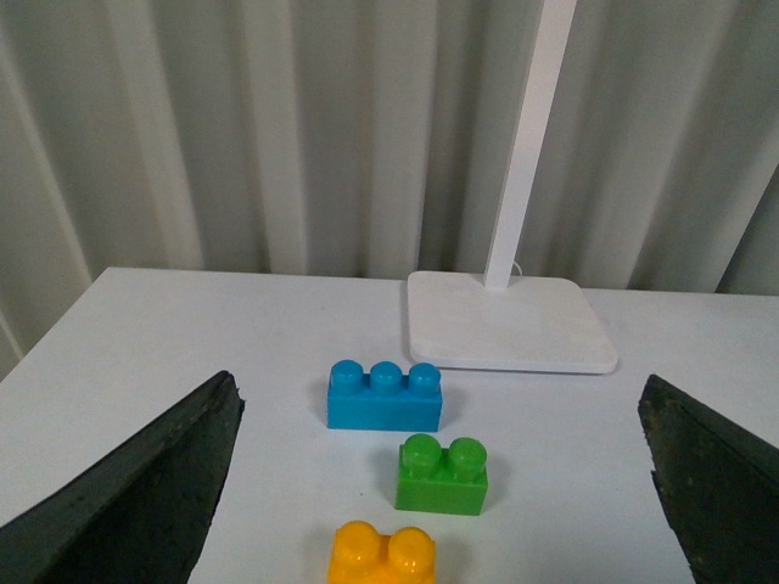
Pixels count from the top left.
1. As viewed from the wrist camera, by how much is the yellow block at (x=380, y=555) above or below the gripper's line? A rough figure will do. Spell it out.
down twenty-one centimetres
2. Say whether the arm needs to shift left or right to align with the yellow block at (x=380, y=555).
left
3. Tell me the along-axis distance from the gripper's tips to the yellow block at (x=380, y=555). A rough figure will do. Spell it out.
nine centimetres
